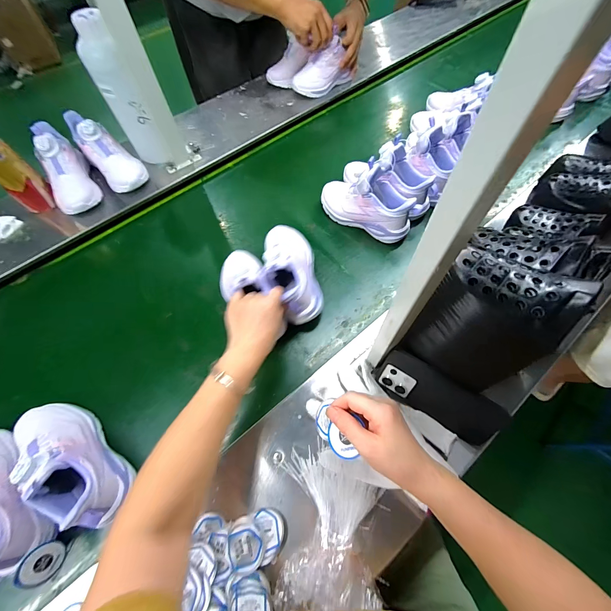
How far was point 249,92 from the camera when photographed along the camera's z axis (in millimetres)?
829

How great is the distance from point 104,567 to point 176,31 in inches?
49.18

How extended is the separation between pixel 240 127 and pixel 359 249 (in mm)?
492

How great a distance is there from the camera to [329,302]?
0.549 metres

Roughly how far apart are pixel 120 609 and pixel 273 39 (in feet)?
4.652

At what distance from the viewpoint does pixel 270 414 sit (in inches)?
17.23

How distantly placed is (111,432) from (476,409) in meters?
0.547

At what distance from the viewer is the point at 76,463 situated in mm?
365

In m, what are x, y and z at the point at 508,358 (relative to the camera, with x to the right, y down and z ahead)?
(0.225, 0.059, 0.315)

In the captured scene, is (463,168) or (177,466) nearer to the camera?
(463,168)

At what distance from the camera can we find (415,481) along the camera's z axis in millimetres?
278

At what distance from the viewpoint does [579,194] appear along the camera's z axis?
500mm

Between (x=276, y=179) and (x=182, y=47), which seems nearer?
(x=276, y=179)

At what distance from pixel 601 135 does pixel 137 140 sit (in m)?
1.097

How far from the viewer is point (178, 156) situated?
68.2 cm

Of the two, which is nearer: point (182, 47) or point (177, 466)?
point (177, 466)

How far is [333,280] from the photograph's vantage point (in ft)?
1.872

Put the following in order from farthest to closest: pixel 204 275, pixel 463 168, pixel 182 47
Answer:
pixel 182 47
pixel 204 275
pixel 463 168

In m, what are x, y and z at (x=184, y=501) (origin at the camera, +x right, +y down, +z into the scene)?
(-0.121, 0.197, 0.287)

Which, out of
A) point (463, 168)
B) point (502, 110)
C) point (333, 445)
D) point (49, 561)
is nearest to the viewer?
point (502, 110)

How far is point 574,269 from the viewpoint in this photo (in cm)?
32.4

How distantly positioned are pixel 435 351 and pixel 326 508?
0.247 m

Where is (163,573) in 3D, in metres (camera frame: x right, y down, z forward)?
(-0.125, 0.236, 0.250)
